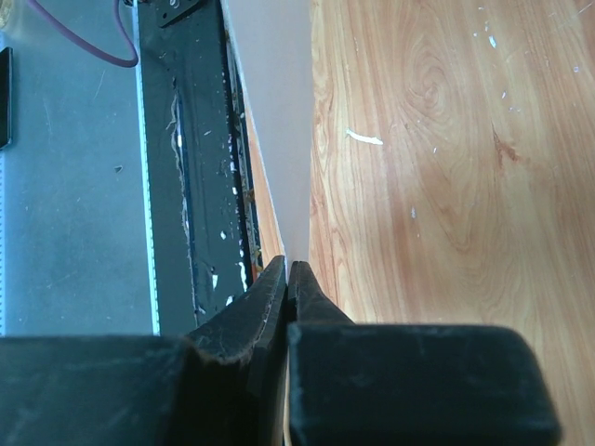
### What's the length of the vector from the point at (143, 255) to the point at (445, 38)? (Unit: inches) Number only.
13.9

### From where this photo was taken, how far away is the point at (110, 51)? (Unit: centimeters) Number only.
50.0

